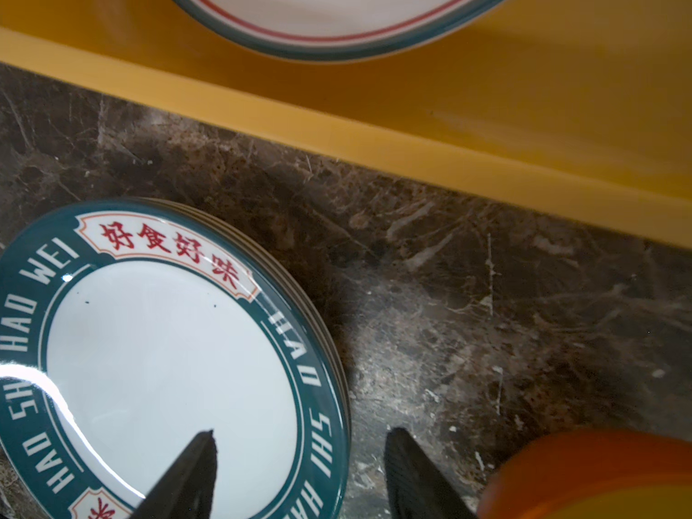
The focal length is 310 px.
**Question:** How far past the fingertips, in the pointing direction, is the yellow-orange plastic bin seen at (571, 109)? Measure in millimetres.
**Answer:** 63

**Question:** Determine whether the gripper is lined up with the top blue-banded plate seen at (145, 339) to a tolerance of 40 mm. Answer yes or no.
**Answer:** no

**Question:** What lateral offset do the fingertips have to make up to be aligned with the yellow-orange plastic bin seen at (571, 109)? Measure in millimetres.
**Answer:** right by 101

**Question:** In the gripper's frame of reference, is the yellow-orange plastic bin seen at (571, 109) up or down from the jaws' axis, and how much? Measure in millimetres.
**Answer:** up by 87

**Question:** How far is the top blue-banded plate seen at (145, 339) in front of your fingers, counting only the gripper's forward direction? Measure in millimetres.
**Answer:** 73

